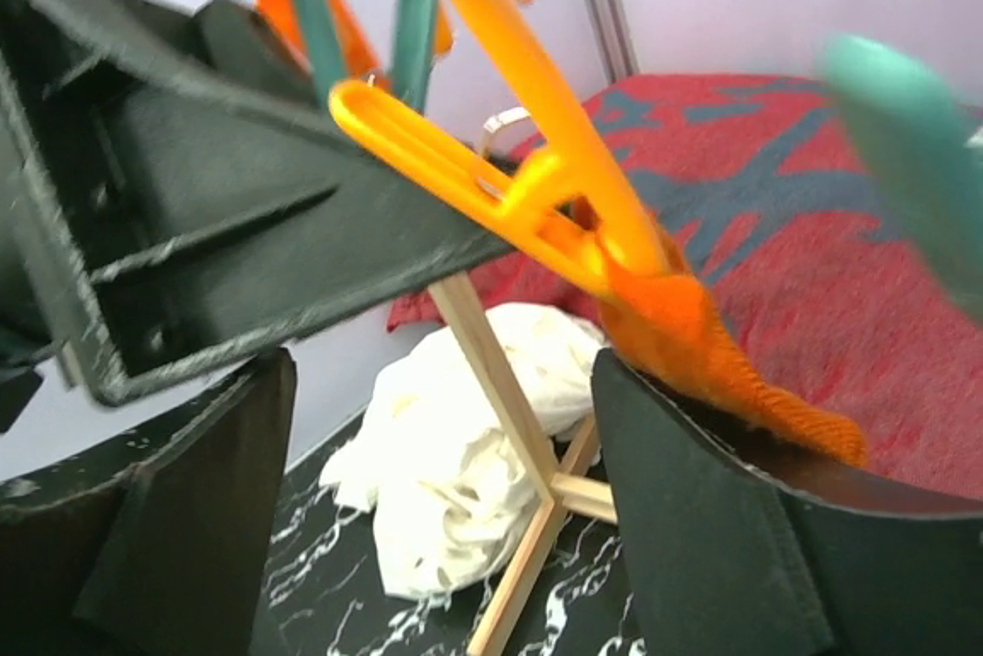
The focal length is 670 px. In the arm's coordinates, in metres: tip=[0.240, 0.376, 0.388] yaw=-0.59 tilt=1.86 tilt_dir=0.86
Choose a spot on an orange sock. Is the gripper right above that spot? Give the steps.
Orange sock: at (726, 363)
Spot straight below the gripper: (436, 365)
Offset right in the picture ~ 0.055 m
Offset up in the picture ~ -0.033 m
Picture right, in the arm's axes = (cos(yaw), sin(yaw)) = (cos(-0.59), sin(-0.59)) = (0.831, -0.556)
Picture up, in the arm's axes = (-sin(yaw), cos(yaw)) = (0.556, 0.831)
Move = offset right * picture right + offset up * picture up = 0.055 * (0.831, -0.556) + (-0.033) * (0.556, 0.831) = (0.027, -0.058) m
Goal = tip + move = (0.240, 0.376) + (0.027, -0.058) = (0.267, 0.318) m
Distance to move = sqrt(0.027**2 + (-0.058)**2) = 0.064 m
Lined up (within 0.02 m)? 0.064 >= 0.02, so no
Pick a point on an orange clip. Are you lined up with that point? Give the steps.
Orange clip: at (525, 188)
Spot straight below the gripper: (436, 365)
Offset right in the picture ~ 0.034 m
Offset up in the picture ~ -0.017 m (measured in the arm's xy plane; from this camera angle, the point appears above the landing spot)
Picture right, in the arm's axes = (cos(yaw), sin(yaw)) = (cos(-0.59), sin(-0.59)) = (0.831, -0.556)
Picture up, in the arm's axes = (-sin(yaw), cos(yaw)) = (0.556, 0.831)
Move = offset right * picture right + offset up * picture up = 0.034 * (0.831, -0.556) + (-0.017) * (0.556, 0.831) = (0.019, -0.033) m
Goal = tip + move = (0.240, 0.376) + (0.019, -0.033) = (0.259, 0.343) m
Distance to move = sqrt(0.019**2 + (-0.033)**2) = 0.038 m
Lined up (within 0.02 m)? 0.038 >= 0.02, so no
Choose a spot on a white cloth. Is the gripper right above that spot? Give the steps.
White cloth: at (438, 460)
Spot straight below the gripper: (436, 365)
Offset right in the picture ~ -0.125 m
Offset up in the picture ~ 0.258 m (measured in the arm's xy plane; from this camera angle, the point appears below the landing spot)
Picture right, in the arm's axes = (cos(yaw), sin(yaw)) = (cos(-0.59), sin(-0.59)) = (0.831, -0.556)
Picture up, in the arm's axes = (-sin(yaw), cos(yaw)) = (0.556, 0.831)
Move = offset right * picture right + offset up * picture up = -0.125 * (0.831, -0.556) + 0.258 * (0.556, 0.831) = (0.040, 0.284) m
Goal = tip + move = (0.240, 0.376) + (0.040, 0.284) = (0.280, 0.660) m
Distance to move = sqrt(0.040**2 + 0.284**2) = 0.287 m
Lined up (within 0.02 m)? 0.287 >= 0.02, so no
